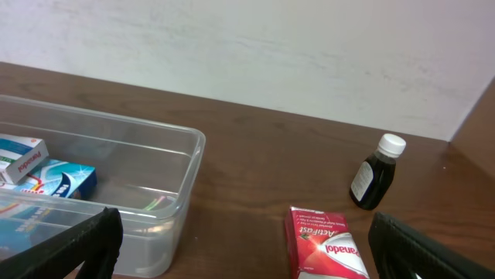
Of the white box at (23, 150) and the red ActiFast box at (323, 253), which do my fingertips lie closer to?
A: the white box
B: the red ActiFast box
Answer: B
Estimate depth: the white cap.
A: 4 inches
B: 2 inches
C: 7 inches
D: 13 inches
Answer: D
What lateral correction lines the TCP up with the white cap?
A: 8 inches right
B: 8 inches left
Answer: A
